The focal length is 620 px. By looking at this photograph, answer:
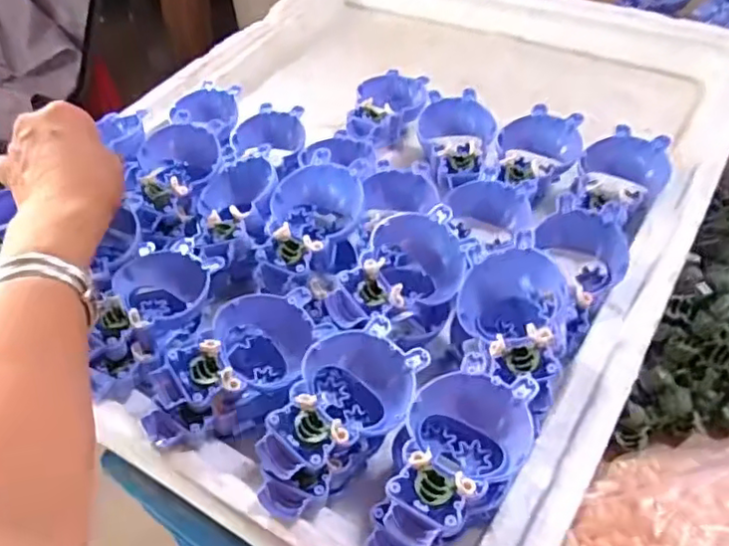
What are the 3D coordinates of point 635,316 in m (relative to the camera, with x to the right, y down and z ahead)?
(0.164, 0.030, 0.400)

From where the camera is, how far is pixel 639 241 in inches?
17.80

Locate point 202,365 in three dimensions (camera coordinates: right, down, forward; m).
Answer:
(-0.090, 0.052, 0.328)

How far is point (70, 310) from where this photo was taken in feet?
0.94

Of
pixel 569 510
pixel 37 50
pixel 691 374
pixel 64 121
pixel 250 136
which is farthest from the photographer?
pixel 37 50

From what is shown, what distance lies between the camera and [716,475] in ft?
1.11

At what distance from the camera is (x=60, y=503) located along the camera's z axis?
21.1cm

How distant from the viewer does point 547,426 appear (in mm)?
345

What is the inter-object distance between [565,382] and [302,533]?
179mm

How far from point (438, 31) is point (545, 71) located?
0.13 metres

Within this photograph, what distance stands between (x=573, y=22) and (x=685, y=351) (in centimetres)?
38.9

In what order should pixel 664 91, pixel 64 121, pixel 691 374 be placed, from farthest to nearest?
pixel 664 91, pixel 691 374, pixel 64 121

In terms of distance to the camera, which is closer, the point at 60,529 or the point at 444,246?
the point at 60,529

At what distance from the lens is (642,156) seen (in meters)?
0.49

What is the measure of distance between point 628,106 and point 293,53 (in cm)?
33.1

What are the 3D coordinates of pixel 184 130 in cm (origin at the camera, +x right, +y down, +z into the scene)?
(-13.9, -10.7, 47.2)

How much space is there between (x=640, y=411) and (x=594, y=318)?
6.3cm

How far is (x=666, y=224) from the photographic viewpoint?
0.46 m

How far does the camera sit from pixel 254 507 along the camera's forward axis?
0.29m

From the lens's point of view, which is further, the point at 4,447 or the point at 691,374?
the point at 691,374

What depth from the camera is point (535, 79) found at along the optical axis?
25.45 inches

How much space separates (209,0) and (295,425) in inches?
56.58

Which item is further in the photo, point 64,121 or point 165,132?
point 165,132
